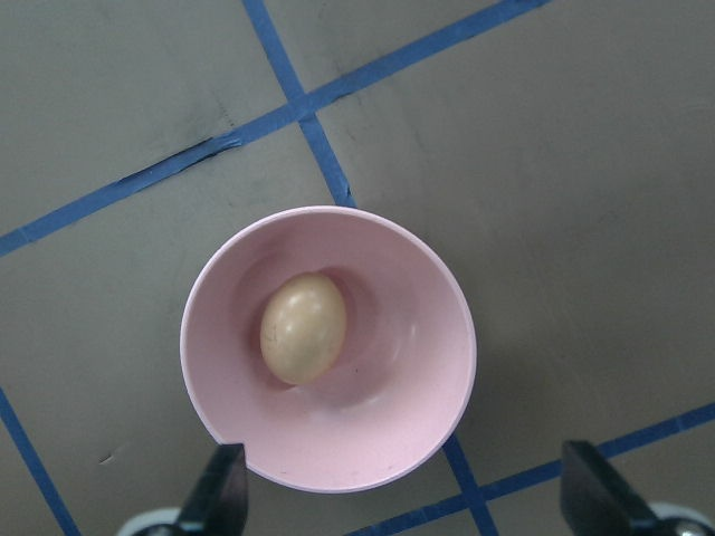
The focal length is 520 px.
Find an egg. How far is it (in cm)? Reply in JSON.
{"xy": [304, 323], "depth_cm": 25.4}
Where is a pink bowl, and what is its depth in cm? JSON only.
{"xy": [351, 430], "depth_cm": 26.9}
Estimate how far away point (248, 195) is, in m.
0.28
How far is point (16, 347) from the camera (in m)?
0.30
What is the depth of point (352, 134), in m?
0.28
